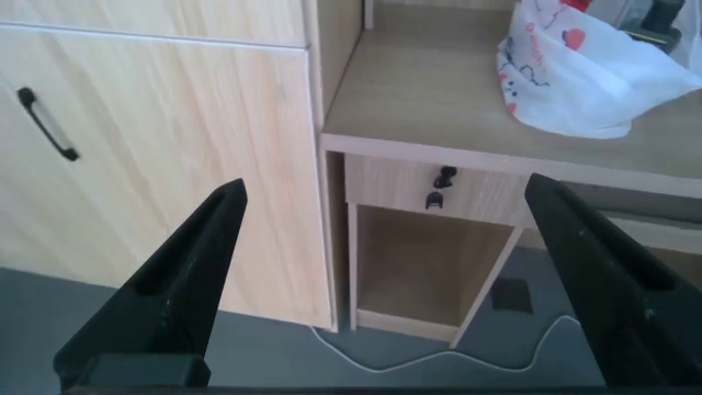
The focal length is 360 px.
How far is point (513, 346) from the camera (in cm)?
96.8
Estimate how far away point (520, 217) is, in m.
0.53
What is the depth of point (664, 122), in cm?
48.1
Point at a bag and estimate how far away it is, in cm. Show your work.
Position in the image: (586, 77)
Edges: (599, 20), (599, 137)
Span in the image = 137 - 20 = 117 px
Physical span ≈ 13.7 cm
Distance = focal length · physical span / span in the image = 360 · 13.7 / 117 = 42.2 cm
